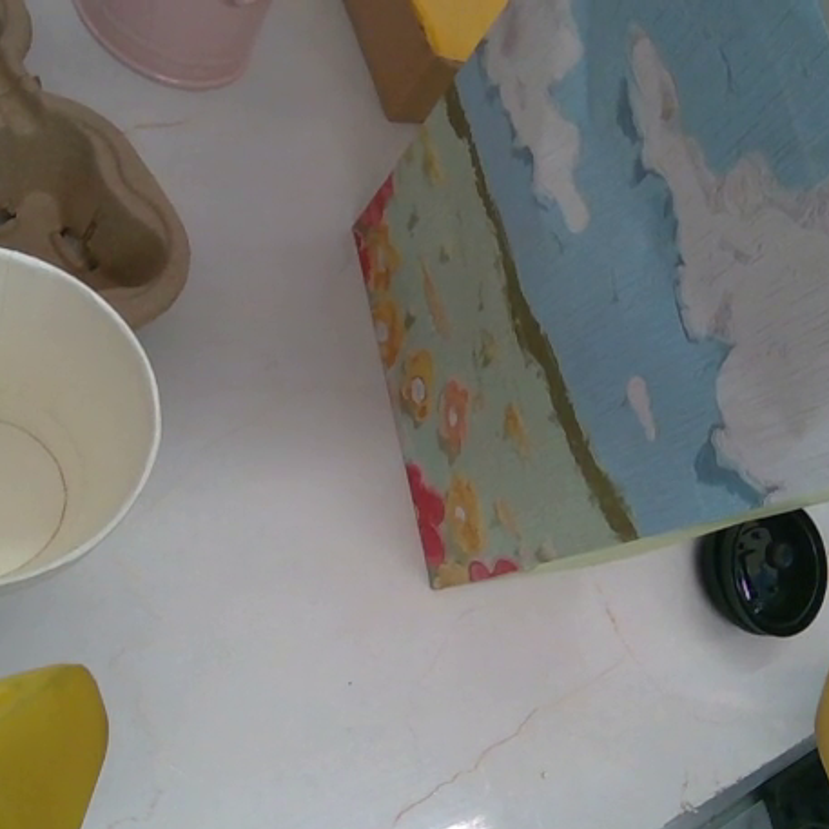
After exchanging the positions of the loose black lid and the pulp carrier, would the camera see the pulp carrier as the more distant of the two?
yes
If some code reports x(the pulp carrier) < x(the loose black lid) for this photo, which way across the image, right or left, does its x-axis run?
right
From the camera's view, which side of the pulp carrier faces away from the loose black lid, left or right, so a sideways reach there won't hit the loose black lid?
left
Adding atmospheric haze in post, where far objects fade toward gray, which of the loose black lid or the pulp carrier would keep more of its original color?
the pulp carrier
